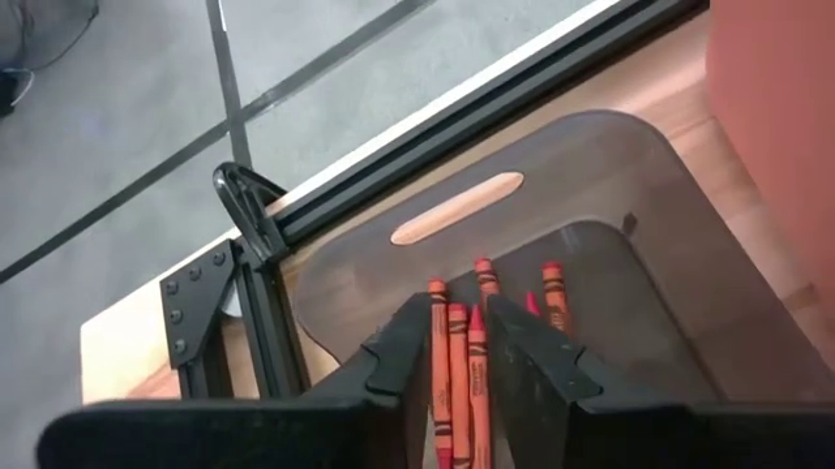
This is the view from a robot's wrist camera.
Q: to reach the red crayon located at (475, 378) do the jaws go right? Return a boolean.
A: true
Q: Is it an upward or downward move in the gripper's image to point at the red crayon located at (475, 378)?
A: down
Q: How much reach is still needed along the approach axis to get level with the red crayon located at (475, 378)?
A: 0.062 m
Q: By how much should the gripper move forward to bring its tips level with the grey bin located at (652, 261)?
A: 0.077 m
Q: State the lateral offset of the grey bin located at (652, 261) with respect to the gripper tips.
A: right by 0.093 m
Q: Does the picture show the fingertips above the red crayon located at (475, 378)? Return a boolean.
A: true
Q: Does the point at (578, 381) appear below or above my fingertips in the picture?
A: below
